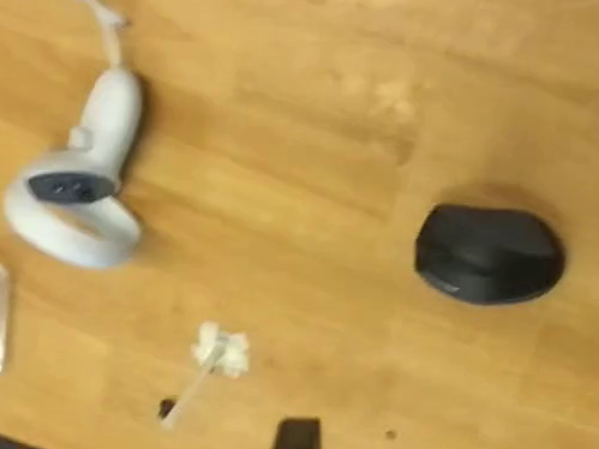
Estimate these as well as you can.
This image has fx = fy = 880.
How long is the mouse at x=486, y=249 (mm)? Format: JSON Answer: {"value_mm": 103}
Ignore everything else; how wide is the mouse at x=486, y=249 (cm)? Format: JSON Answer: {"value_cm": 6.6}
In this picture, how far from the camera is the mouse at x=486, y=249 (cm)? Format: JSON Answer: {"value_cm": 59.9}
